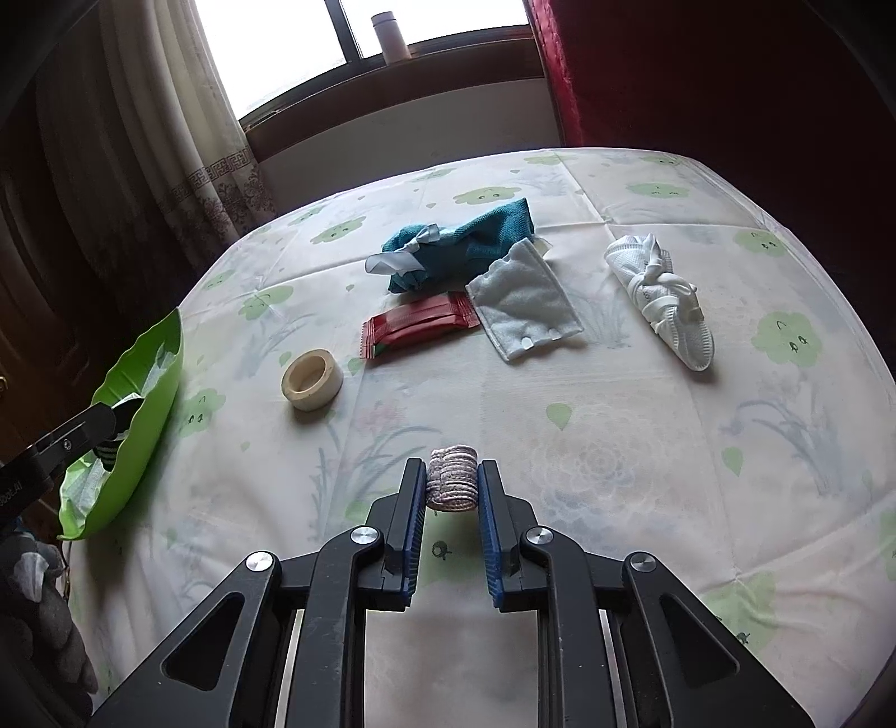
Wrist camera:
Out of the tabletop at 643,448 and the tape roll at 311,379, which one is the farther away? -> tape roll
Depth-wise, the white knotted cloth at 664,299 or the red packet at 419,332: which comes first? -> white knotted cloth
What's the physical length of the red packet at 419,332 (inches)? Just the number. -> 2.7
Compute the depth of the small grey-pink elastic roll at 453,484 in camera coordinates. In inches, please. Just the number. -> 4.5
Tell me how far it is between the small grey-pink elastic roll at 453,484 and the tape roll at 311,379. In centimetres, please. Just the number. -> 12.3
